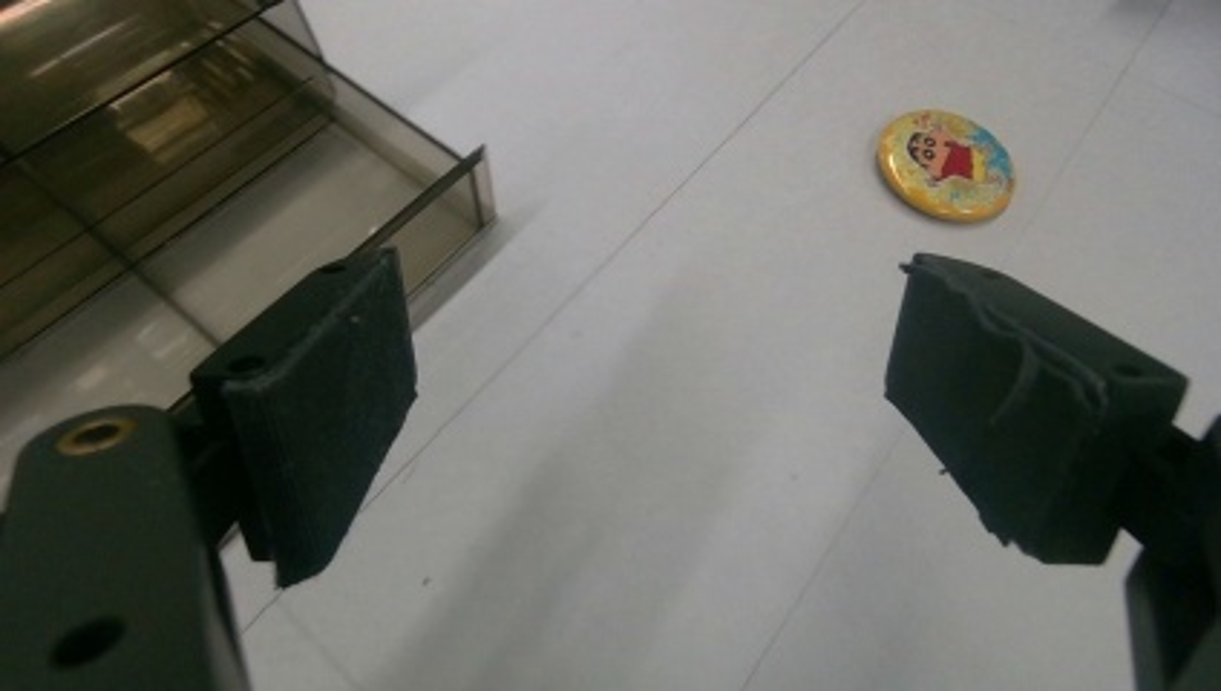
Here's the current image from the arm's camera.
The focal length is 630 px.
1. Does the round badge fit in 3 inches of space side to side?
Yes
